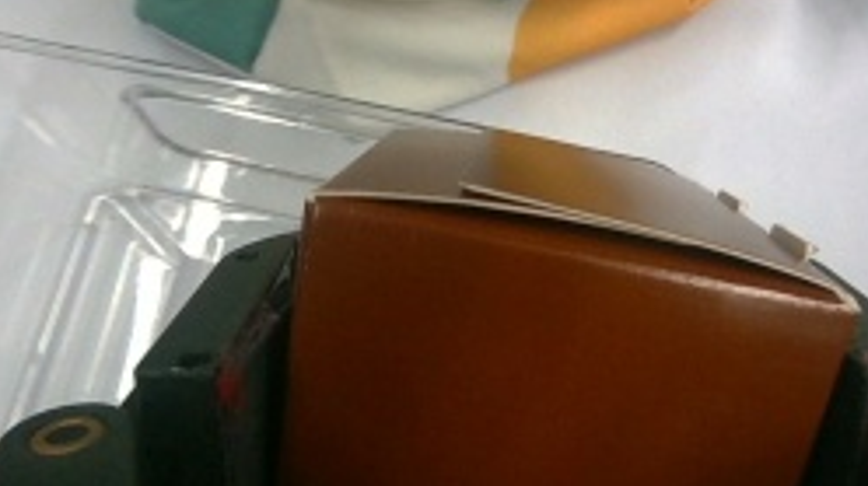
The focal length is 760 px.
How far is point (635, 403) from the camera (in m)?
0.075
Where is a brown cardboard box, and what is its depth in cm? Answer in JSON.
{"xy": [572, 340], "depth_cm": 7.4}
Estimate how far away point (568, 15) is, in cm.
22.0
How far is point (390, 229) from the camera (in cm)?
7.3
